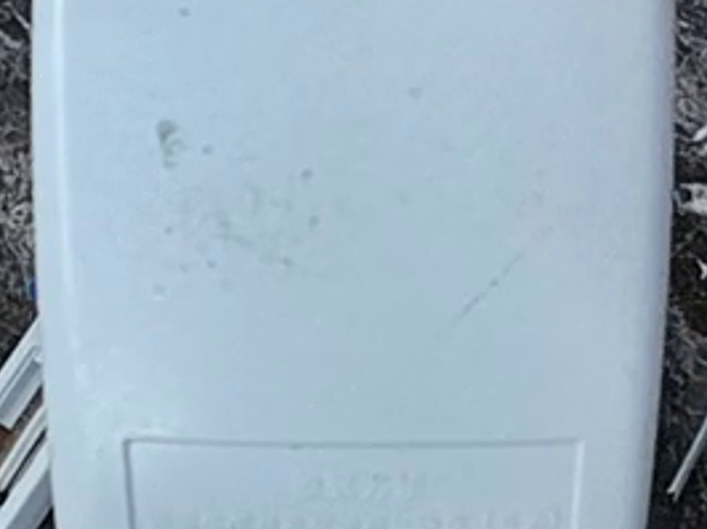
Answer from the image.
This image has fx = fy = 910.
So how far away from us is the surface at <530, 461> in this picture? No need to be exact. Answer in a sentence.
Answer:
Relative to the camera, the surface at <530, 461> sits at a depth of 0.07 m.
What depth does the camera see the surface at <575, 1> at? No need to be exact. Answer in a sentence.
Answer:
Along the camera's viewing axis, the surface at <575, 1> is 0.07 m out.
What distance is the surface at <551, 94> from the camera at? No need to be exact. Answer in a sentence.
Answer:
By my estimate, the surface at <551, 94> is 0.07 m from the camera.
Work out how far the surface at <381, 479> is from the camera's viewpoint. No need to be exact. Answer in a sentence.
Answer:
The distance between the camera and the surface at <381, 479> comes out to 0.07 m.
